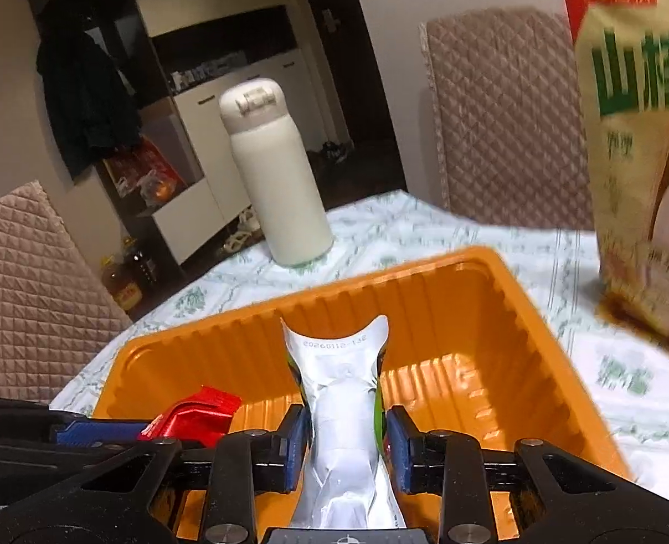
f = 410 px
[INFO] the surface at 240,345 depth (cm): 27.1
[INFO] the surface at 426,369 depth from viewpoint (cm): 26.7
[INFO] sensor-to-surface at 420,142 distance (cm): 122.3
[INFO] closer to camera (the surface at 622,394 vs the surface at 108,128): surface at 622,394
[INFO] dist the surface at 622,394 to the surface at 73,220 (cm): 232.5
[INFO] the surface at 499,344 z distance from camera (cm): 22.3
